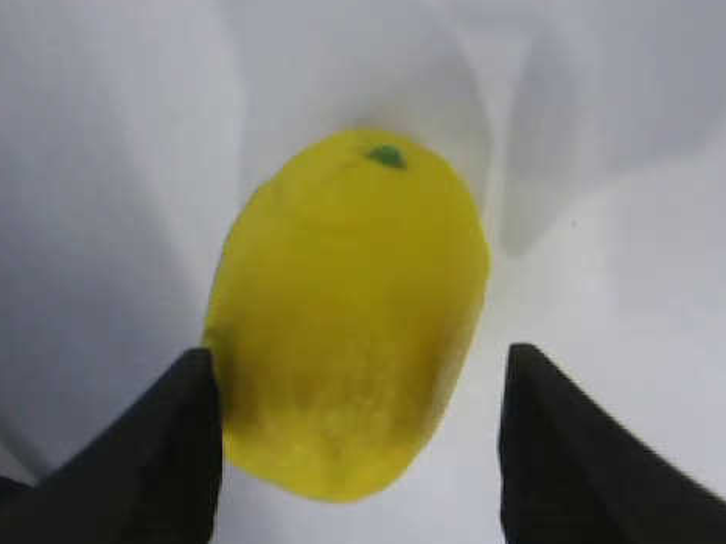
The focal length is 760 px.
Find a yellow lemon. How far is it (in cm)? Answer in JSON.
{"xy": [349, 286], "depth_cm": 12.0}
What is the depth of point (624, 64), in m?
0.132
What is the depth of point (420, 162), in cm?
14.5
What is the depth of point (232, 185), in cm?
17.2
